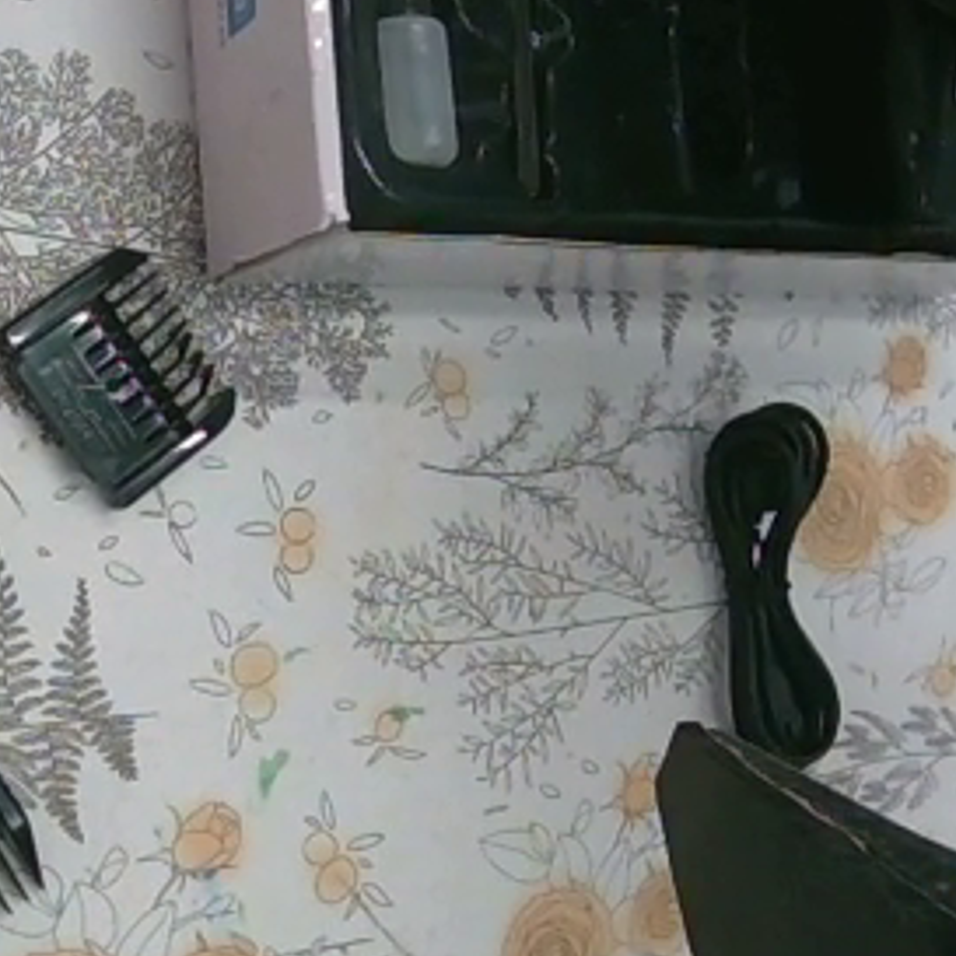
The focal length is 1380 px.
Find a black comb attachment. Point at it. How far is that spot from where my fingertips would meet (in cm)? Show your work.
Where the fingertips would meet: at (264, 753), depth ≈ 14.9 cm
Black comb attachment: at (106, 362), depth ≈ 31.2 cm
Forward = object depth - fingertip depth = 31.2 - 14.9 = 16.3 cm
Right of the fingertips ≈ -3.7 cm
Down from the fingertips ≈ -6.9 cm
Total distance = sqrt(forward^2 + right^2 + down^2) = sqrt(16.3^2 + (-3.7)^2 + (-6.9)^2) = 18.1 cm
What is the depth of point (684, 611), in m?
0.408
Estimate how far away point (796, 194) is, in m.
0.355
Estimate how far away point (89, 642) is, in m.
0.321
